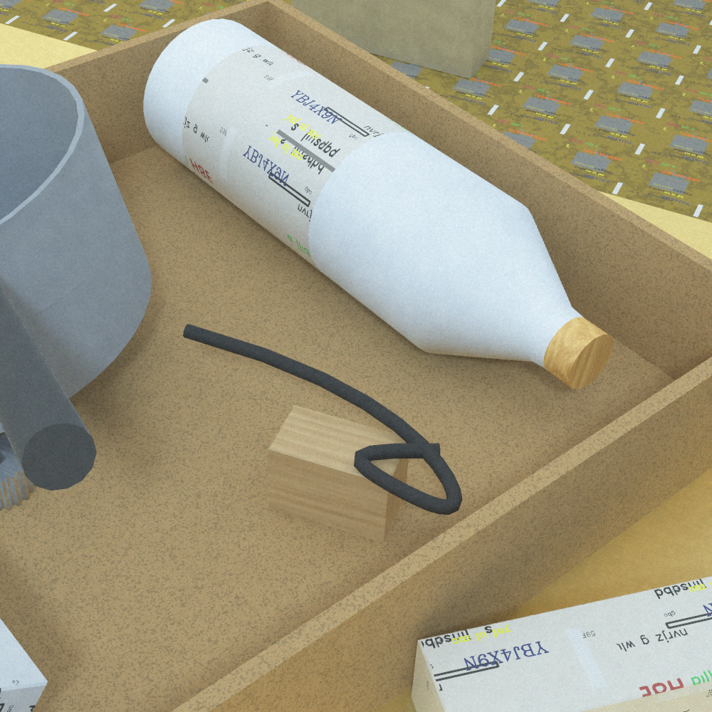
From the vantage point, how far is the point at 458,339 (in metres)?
0.601

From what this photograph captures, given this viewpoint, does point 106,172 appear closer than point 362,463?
No

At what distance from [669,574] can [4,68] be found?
393 mm

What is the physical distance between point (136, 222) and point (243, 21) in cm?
15.2

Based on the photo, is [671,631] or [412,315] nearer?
[671,631]

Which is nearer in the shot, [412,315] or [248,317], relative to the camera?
[412,315]

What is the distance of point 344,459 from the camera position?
53.5 cm

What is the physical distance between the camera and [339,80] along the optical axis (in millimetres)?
757

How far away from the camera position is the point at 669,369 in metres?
0.639

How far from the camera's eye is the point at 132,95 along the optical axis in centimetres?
75.2

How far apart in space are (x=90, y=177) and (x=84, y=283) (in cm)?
4.6

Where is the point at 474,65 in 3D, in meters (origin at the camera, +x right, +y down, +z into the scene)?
(0.258, -0.632, 2.716)

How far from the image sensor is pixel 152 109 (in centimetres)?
72.2

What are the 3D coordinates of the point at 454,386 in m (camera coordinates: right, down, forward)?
(0.050, 0.015, 0.630)

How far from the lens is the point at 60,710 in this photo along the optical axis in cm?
48.4

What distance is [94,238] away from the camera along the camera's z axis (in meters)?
0.551

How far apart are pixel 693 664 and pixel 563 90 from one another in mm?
2366

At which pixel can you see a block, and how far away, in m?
(330,474), 0.535 m
